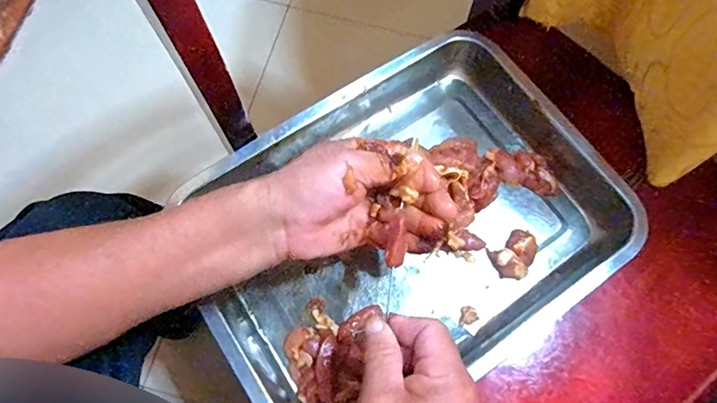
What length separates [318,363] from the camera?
37.3 centimetres

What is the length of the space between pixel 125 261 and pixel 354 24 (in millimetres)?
958

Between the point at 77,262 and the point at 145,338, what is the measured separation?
0.55 metres

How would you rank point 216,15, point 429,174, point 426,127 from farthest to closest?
point 216,15, point 426,127, point 429,174

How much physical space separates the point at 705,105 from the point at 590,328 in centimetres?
20.0

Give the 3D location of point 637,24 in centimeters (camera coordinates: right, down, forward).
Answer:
(25.7, -16.3, 43.5)

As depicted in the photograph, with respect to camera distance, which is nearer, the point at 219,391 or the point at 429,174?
the point at 429,174

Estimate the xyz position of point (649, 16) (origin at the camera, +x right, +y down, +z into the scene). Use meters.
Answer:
(0.256, -0.163, 0.418)

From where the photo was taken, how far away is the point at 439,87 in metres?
0.48

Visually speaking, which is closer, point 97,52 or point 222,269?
point 222,269

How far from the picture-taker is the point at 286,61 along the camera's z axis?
101.8 cm

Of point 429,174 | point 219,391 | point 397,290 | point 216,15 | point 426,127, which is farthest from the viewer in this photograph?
point 216,15

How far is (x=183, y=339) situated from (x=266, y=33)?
0.64m

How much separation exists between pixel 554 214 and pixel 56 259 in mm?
392

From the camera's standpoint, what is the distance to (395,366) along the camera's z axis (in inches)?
11.51

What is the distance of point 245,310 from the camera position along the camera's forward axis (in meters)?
0.41

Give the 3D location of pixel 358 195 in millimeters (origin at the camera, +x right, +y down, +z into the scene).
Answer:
(0, -4, 314)

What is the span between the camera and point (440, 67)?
47.1 cm

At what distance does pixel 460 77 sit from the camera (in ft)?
1.58

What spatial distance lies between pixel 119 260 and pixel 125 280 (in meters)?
0.01

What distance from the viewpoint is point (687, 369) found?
406mm

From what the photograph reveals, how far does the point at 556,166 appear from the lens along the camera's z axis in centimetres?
45.8
